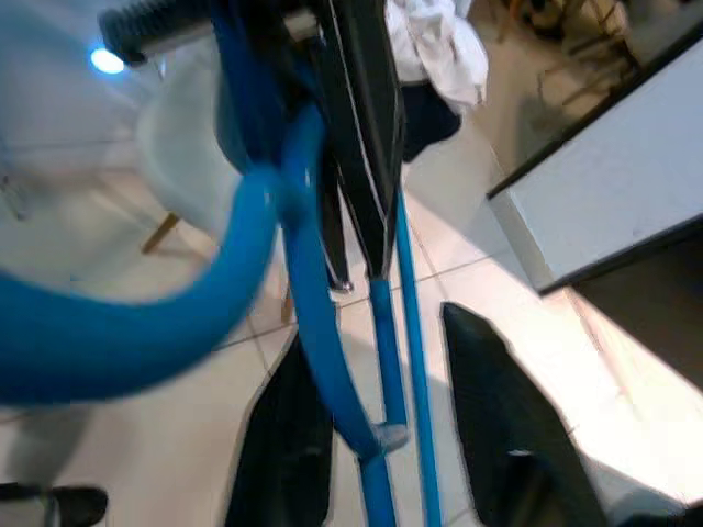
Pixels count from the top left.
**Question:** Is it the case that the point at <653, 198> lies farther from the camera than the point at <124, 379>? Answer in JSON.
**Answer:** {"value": true}

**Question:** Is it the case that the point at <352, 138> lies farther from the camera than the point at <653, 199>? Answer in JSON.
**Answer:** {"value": false}

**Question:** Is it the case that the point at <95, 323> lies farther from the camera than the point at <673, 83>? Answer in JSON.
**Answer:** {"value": false}

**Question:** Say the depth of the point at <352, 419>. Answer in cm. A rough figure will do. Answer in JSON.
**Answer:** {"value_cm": 8}

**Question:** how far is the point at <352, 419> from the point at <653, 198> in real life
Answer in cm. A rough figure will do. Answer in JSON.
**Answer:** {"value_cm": 126}

